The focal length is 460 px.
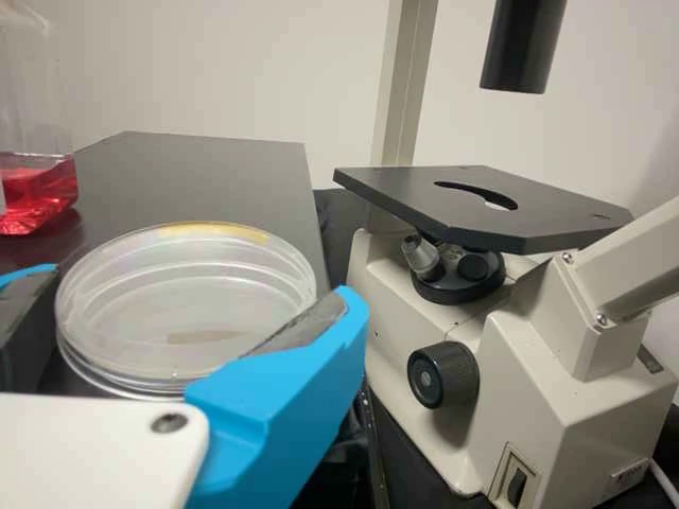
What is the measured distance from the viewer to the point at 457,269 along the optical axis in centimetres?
36.3

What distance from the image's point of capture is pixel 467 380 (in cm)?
30.8

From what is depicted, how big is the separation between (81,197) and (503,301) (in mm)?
329

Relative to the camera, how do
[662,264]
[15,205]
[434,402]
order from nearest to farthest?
[662,264] < [15,205] < [434,402]

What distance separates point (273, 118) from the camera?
105.7cm

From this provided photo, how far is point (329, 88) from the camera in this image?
1.04 meters

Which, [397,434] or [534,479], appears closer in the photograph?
[534,479]

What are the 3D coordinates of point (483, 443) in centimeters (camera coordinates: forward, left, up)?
(31.4, -9.6, -12.8)

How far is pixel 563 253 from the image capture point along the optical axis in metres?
0.29

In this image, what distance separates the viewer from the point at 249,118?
3.459 ft

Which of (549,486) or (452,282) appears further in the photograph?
(452,282)

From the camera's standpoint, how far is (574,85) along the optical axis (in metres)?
0.57

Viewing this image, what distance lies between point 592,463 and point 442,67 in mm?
739

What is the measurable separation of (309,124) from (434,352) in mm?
846

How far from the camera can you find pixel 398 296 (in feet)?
1.29

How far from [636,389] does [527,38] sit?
23.7 centimetres

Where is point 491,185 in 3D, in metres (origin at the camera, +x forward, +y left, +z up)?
(0.400, -0.131, 0.059)

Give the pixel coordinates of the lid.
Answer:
(186, 303)
